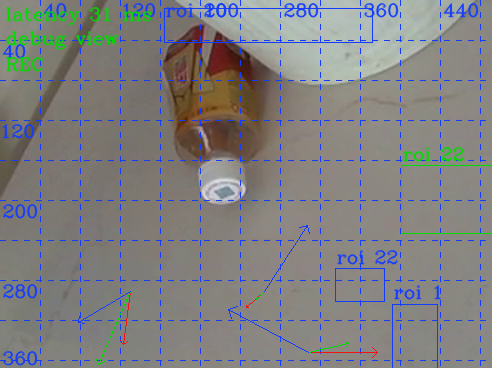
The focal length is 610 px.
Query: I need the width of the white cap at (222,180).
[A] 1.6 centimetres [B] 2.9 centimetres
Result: B
